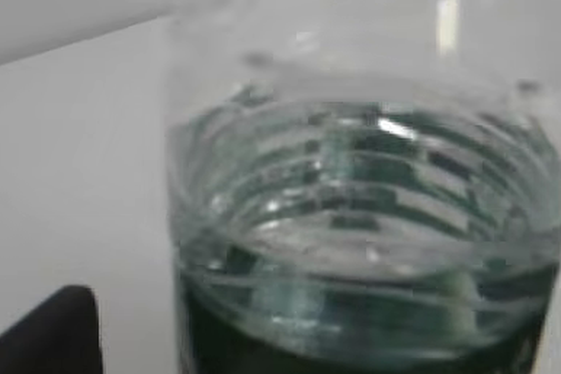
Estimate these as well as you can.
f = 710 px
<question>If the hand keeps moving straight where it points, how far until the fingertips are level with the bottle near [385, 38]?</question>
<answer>approx. 314 millimetres</answer>
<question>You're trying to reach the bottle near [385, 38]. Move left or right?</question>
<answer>right</answer>
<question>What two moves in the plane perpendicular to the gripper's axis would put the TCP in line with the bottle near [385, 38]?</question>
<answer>34 millimetres to the right / 28 millimetres down</answer>
